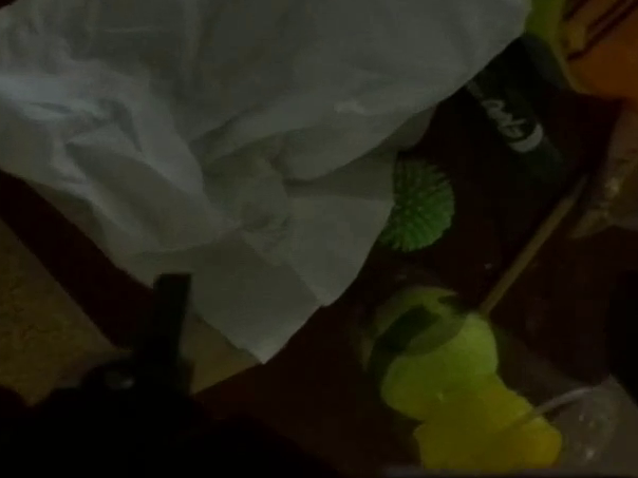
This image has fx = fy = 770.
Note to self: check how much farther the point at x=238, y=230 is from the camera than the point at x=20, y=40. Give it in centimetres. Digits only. 8.2
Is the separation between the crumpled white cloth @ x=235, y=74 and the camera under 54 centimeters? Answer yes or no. yes
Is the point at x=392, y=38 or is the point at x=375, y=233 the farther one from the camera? point at x=375, y=233
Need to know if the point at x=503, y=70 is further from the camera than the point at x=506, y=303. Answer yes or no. no
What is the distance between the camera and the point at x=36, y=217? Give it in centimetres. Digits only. 26.5
